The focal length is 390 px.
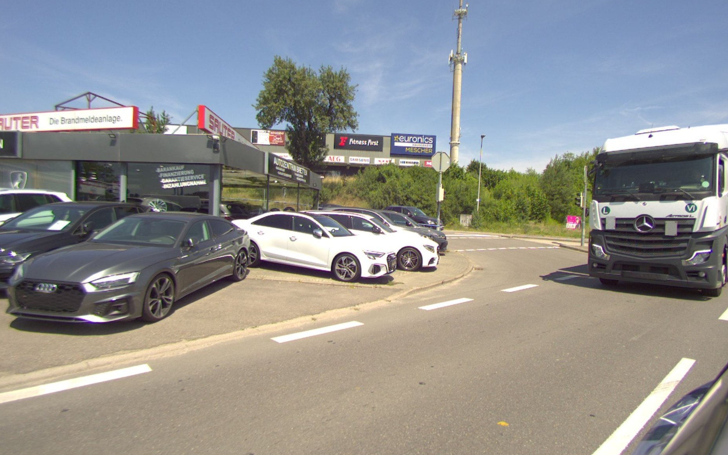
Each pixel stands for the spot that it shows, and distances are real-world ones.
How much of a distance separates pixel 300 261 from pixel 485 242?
1555 centimetres

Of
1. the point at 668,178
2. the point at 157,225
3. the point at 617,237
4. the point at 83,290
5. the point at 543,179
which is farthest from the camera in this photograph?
the point at 543,179

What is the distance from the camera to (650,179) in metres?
10.7

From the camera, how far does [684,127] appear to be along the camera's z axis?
9.61 m

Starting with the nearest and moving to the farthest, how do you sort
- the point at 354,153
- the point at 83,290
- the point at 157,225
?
the point at 83,290, the point at 157,225, the point at 354,153

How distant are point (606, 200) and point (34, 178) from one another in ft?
51.8

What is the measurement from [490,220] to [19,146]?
35.5 metres

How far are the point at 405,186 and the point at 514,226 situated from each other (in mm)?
11504

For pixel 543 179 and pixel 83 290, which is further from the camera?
pixel 543 179

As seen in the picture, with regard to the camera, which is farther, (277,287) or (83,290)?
(277,287)

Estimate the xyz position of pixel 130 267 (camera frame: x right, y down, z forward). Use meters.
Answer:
(-3.02, 0.50, 5.00)

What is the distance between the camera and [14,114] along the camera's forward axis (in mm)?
14557

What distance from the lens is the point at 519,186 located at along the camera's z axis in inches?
1831

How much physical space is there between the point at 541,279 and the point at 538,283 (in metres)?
1.07

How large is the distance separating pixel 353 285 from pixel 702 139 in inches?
316

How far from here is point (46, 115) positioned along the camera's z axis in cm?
1399

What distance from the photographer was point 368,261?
28.7ft

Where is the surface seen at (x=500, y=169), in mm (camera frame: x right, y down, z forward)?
(17812, -7272, 51141)

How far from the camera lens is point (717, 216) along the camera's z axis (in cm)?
806

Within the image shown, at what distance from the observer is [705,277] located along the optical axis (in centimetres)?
816

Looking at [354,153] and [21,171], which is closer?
[21,171]

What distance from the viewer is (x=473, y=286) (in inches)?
382

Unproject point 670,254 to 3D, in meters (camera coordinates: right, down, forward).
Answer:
(6.65, 0.56, 8.56)
